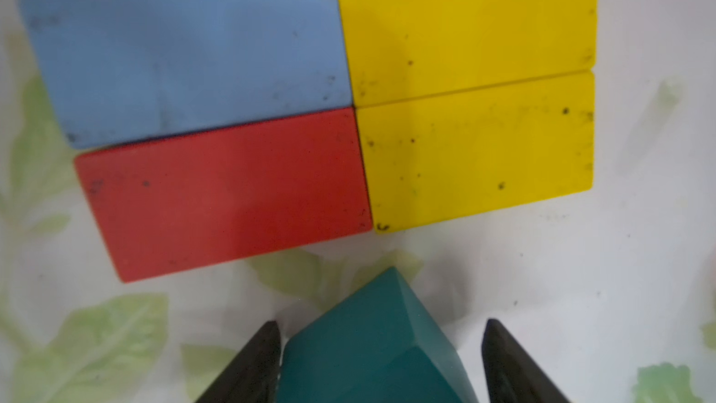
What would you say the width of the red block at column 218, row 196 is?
My estimate is 29 mm.
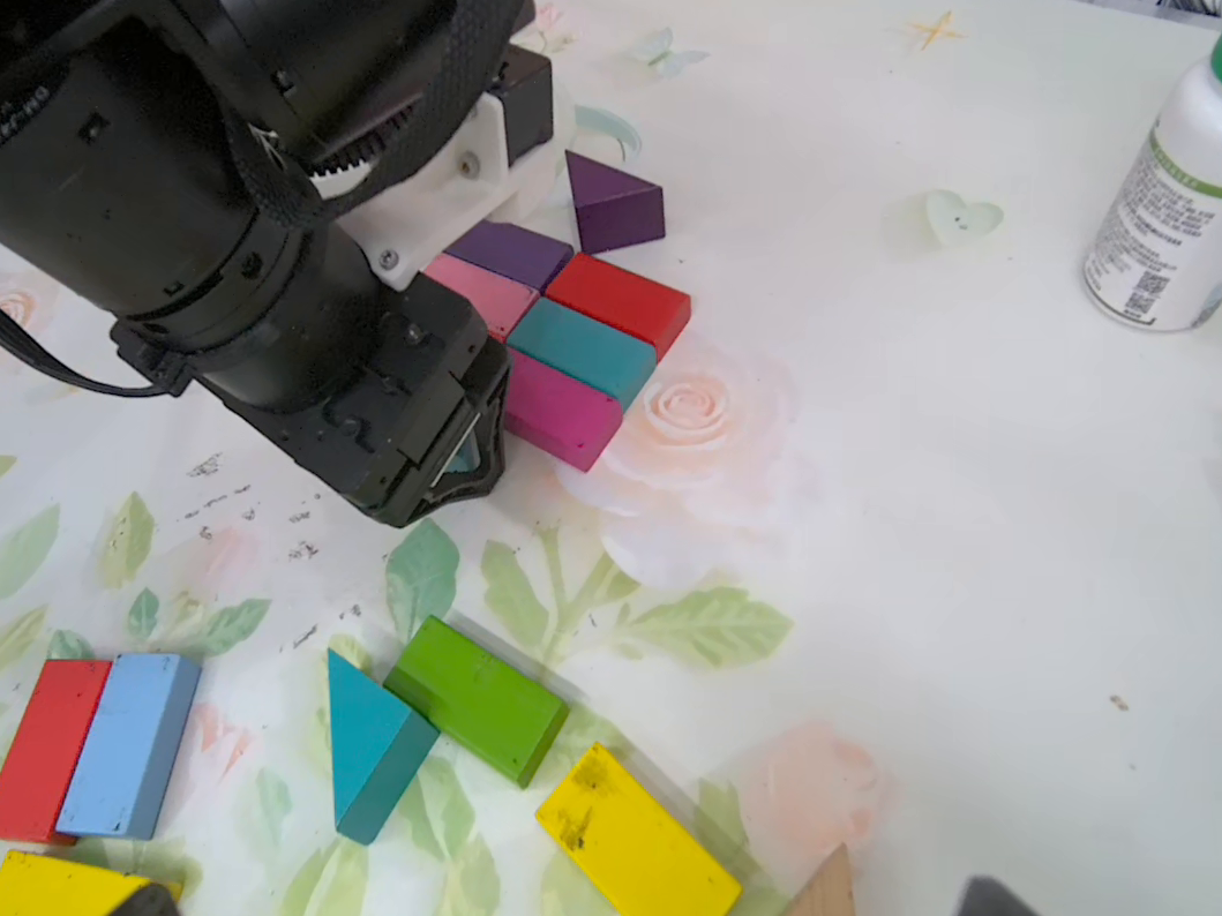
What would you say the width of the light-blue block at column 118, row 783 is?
My estimate is 32 mm.
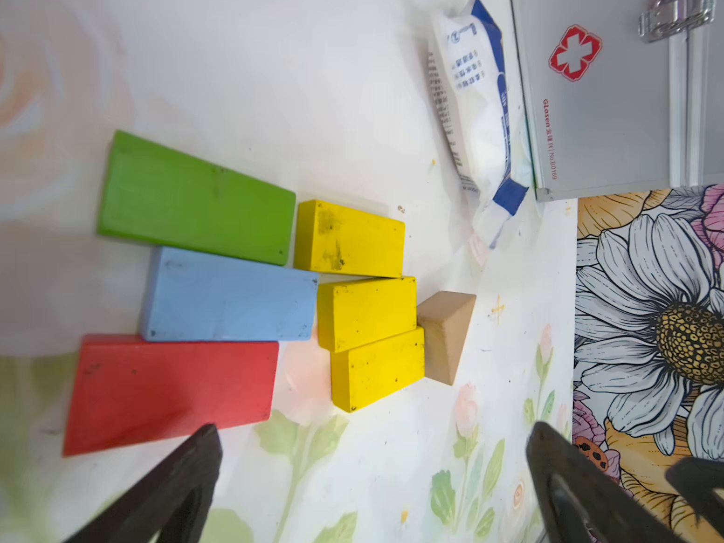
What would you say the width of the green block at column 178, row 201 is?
My estimate is 30 mm.
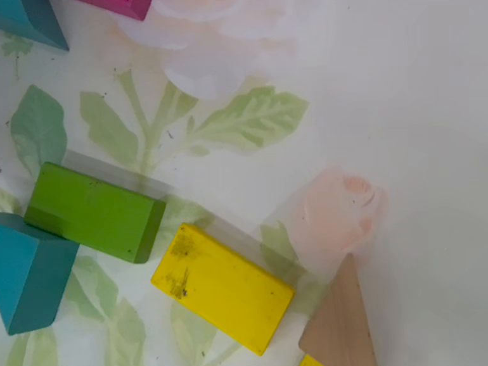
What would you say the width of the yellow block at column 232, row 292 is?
My estimate is 31 mm.
